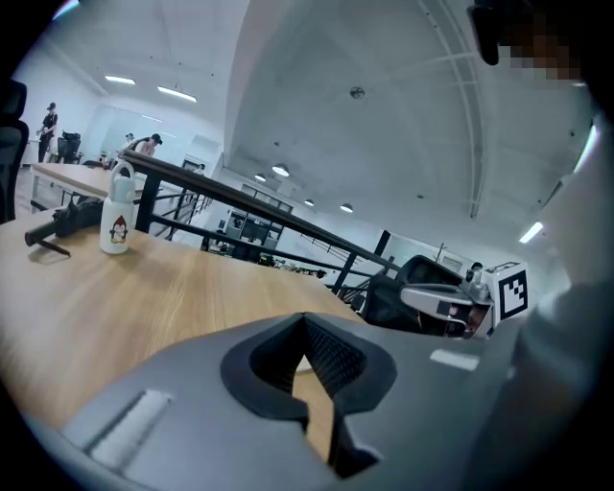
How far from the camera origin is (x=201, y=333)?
0.202 metres

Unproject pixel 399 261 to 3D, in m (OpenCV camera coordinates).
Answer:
(3.570, 0.785, 4.618)

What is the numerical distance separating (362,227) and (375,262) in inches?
185.60

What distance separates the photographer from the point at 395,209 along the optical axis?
442.1 centimetres

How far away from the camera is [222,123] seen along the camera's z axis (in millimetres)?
3425

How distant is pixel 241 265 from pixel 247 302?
22.2 centimetres

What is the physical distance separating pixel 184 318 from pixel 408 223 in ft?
19.145

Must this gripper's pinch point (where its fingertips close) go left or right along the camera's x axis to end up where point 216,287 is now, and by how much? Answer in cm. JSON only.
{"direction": "left", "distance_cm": 23.5}

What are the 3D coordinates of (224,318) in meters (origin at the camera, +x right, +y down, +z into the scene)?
(-0.160, 0.167, 0.261)

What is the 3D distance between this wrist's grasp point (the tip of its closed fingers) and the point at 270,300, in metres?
0.332

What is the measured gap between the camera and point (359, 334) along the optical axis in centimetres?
6.2

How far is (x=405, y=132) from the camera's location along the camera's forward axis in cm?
214.5

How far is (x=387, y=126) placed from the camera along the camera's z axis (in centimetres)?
225.0

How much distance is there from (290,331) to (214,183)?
0.679m

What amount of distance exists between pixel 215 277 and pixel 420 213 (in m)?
5.293

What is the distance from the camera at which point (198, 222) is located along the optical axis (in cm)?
297.1

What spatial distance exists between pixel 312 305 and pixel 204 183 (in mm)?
657

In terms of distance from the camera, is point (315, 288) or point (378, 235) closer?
point (315, 288)

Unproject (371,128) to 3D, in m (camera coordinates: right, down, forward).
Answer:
(1.544, -2.451, 2.505)

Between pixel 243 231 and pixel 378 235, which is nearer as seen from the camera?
pixel 378 235

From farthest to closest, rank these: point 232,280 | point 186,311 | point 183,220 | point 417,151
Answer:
point 417,151 → point 183,220 → point 232,280 → point 186,311

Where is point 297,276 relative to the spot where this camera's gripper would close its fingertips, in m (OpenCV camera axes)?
(-0.024, 0.124, 0.569)

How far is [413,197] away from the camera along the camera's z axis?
3727 mm

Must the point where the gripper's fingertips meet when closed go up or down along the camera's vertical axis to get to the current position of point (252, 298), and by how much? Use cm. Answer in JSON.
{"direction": "down", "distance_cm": 11.1}

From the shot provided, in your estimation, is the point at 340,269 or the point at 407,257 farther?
the point at 407,257

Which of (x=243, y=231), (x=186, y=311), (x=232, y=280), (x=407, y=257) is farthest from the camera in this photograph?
(x=243, y=231)

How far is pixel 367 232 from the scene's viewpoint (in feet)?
17.902
